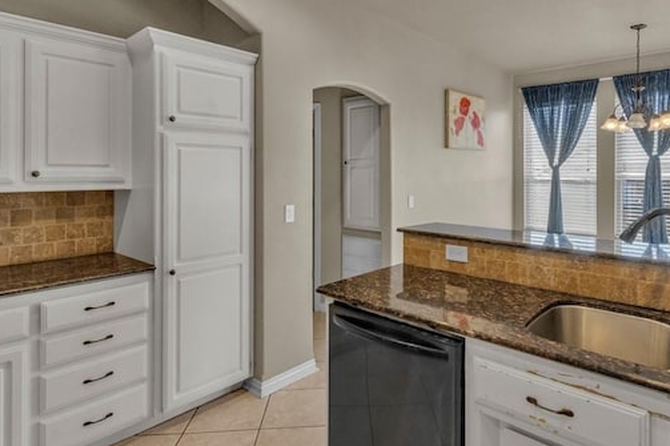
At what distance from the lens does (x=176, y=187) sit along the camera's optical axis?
2.56 metres

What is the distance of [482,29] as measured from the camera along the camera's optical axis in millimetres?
4057

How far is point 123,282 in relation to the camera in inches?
94.6

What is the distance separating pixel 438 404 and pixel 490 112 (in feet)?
14.5

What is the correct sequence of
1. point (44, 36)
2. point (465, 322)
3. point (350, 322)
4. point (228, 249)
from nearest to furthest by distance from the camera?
point (465, 322), point (350, 322), point (44, 36), point (228, 249)

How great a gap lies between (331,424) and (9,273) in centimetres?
173

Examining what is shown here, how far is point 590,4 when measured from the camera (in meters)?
3.42

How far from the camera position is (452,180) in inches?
181

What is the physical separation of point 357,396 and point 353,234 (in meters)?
2.74

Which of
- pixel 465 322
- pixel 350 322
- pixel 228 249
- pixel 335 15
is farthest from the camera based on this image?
pixel 335 15

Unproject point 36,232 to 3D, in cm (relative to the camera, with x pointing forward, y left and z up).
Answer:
(263, 162, -5)

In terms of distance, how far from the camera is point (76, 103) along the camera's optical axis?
2474 millimetres

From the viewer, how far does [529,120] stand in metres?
5.63

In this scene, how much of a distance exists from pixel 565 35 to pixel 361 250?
2765mm

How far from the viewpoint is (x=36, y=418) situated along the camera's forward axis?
2.14 m

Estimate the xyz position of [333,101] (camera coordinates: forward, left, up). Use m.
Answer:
(4.53, 0.00, 1.18)

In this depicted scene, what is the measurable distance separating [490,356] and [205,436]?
1.80 meters

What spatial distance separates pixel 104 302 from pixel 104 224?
0.73 metres

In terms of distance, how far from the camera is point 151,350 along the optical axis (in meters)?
2.52

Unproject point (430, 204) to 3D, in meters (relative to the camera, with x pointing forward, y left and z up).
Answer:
(4.33, -0.92, 0.18)

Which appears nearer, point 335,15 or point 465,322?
point 465,322

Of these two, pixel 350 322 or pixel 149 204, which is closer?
pixel 350 322
